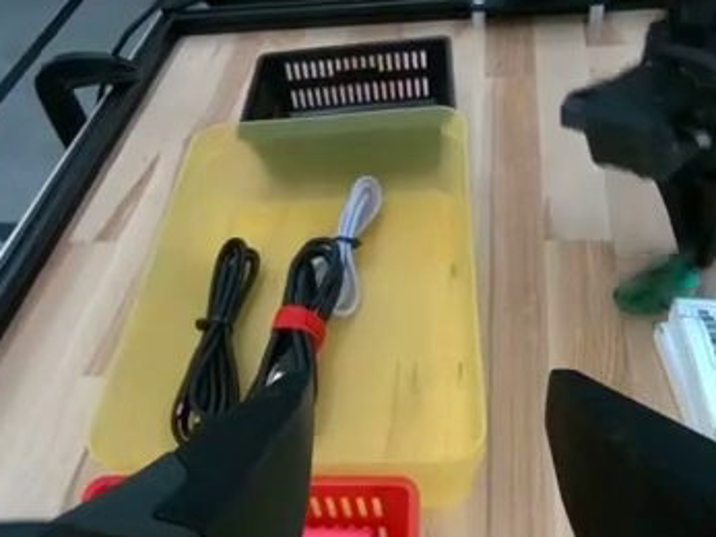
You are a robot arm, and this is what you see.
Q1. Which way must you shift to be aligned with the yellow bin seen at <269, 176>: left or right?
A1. left

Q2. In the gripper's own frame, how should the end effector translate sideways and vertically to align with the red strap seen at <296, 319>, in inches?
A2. 2.2 to the left, 3.6 down

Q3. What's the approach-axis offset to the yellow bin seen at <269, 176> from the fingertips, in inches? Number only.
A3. 15.8

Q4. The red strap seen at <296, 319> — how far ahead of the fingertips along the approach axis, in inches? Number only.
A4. 10.0

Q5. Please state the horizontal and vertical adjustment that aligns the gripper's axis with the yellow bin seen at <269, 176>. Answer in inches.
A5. 3.6 to the left, 1.6 down

